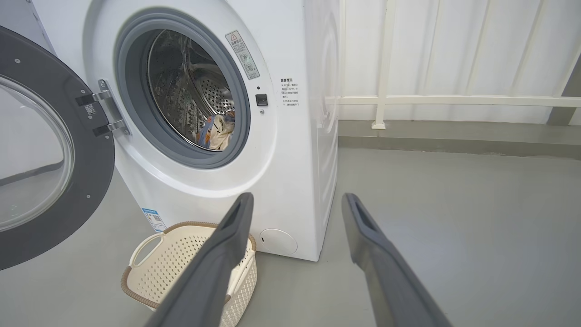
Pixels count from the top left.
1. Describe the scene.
A white front-loading washing machine stands on a grey floor with its round door swung open and some fabric inside. A cream plastic basket sits in front of it, and a white railing runs along the back. Two dark gripper fingers reach in from the bottom of the view.
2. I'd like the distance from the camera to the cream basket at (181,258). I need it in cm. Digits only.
63.2
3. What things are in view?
There is a washing machine with some fabric inside, a plastic basket, a white railing and two dark gripper fingers.
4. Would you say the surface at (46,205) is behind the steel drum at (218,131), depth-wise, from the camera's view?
no
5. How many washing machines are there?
Just one
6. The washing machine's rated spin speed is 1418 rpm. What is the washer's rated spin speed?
The washing machine's rated spin speed is 1418 rpm.
